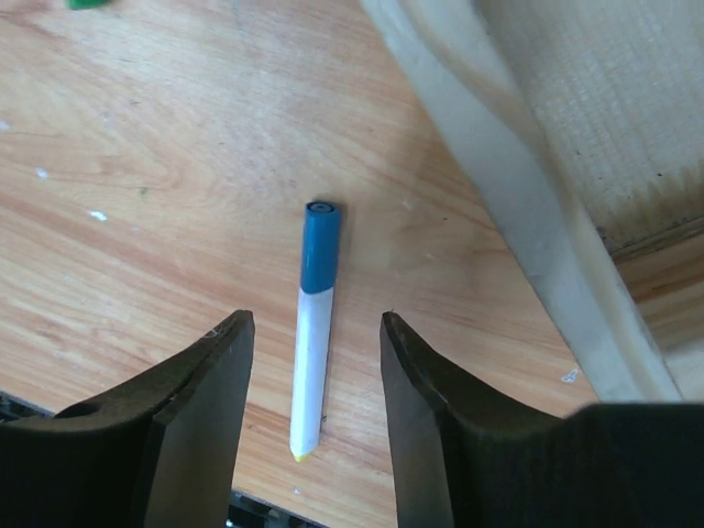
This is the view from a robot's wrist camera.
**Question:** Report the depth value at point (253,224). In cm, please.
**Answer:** 16.9 cm

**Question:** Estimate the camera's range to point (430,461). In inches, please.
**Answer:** 2.9 in

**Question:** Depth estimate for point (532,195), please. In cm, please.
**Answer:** 9.1 cm

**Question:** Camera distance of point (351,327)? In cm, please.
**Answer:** 18.3 cm

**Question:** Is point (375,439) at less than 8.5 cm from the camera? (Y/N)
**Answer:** N

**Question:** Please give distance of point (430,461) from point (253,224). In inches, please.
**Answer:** 4.6 in

